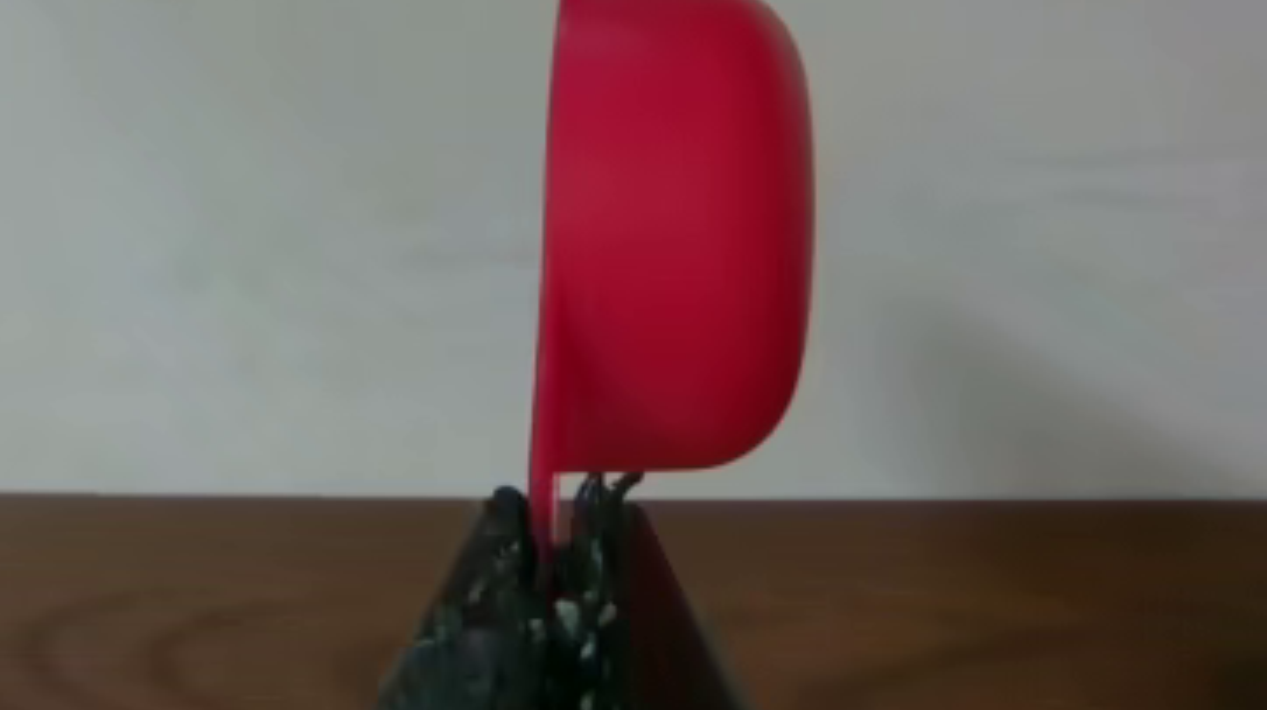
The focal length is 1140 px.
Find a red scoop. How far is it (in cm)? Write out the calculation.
Position in the image: (673, 299)
Endpoints: (545, 254), (807, 267)
Size in pixels = √((807 - 545)² + (267 - 254)²) = 262 px
Actual size ≈ 2.2 cm
Depth = focal length · actual size / size in pixels = 1140 · 2.2 / 262 = 9.6 cm
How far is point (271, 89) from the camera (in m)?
0.481
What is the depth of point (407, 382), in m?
0.541
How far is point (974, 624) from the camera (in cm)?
42.4
